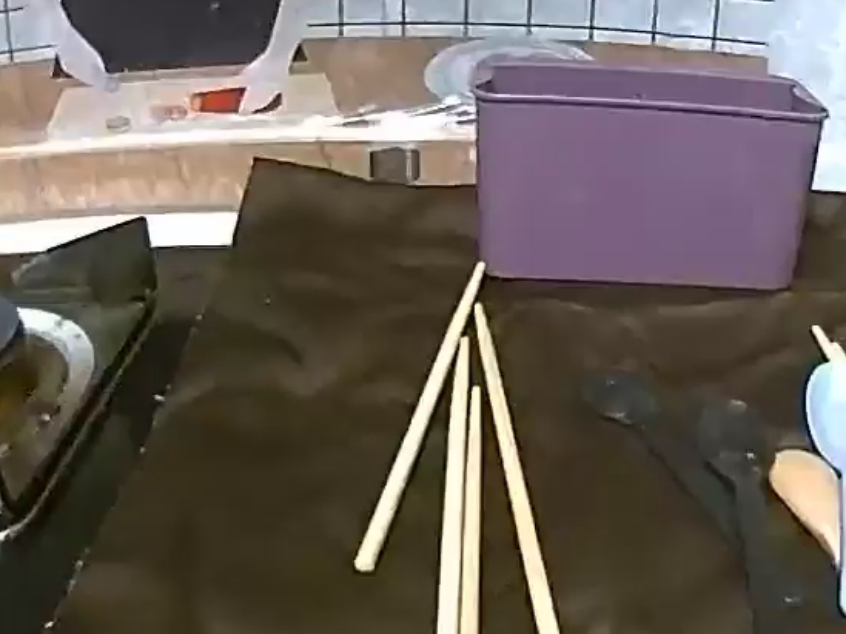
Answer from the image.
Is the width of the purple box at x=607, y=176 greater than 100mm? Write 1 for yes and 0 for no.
1
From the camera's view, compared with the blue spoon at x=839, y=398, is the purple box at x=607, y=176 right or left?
Left.
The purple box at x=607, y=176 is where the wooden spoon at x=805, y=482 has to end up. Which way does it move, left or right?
Left.
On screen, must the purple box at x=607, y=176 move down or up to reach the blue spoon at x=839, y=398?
Down.
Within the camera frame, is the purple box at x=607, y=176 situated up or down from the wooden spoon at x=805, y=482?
Up.
